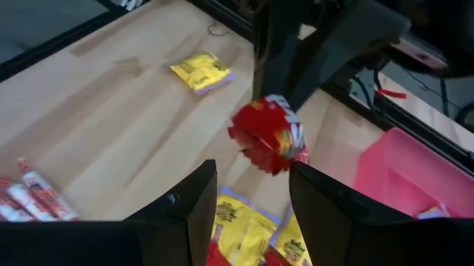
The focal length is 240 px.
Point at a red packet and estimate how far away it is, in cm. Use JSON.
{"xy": [265, 130], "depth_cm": 10.5}
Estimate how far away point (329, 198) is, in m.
0.074
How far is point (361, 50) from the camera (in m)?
0.116
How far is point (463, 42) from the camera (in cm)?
11.8
